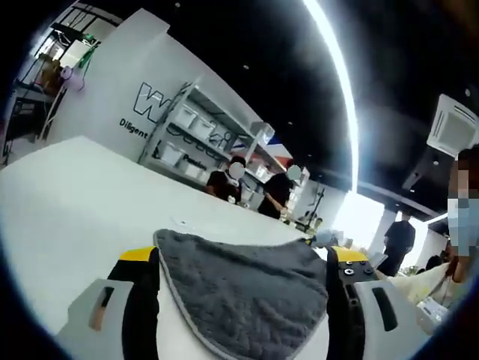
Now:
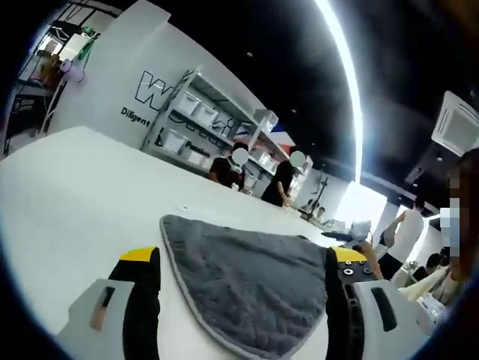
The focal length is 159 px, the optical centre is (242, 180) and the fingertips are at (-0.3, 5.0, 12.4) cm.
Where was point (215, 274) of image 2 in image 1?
[210, 289]
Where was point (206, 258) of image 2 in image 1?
[202, 272]
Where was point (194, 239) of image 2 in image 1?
[189, 254]
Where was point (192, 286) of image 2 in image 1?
[188, 300]
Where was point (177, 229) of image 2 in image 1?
[171, 244]
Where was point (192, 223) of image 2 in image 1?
[187, 238]
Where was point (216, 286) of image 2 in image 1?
[211, 300]
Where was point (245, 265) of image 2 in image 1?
[240, 279]
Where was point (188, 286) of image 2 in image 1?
[184, 300]
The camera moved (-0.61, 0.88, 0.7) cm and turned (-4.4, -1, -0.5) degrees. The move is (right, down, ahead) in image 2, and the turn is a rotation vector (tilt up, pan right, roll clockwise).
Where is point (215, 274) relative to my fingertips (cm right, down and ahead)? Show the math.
In image 1: (210, 289)
Lens distortion: too large to triangulate
Depth by eye ~ 19.6 cm
Right of the camera ~ -3.9 cm
Down from the camera ~ 13.5 cm
From the fingertips = (right, down, depth) - fingertips = (-3.9, 13.5, 19.6) - (-0.3, 5.0, 12.4) = (-3.6, 8.5, 7.2) cm
Would closing now pinch that exact spot? no
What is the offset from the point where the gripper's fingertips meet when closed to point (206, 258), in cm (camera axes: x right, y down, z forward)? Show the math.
In image 1: (202, 272)
Lens distortion: too large to triangulate
Depth by eye ~ 22.9 cm
Right of the camera ~ -5.7 cm
Down from the camera ~ 12.5 cm
From the fingertips = (right, down, depth) - fingertips = (-5.7, 12.5, 22.9) - (-0.3, 5.0, 12.4) = (-5.4, 7.5, 10.5) cm
Would closing now pinch that exact spot? no
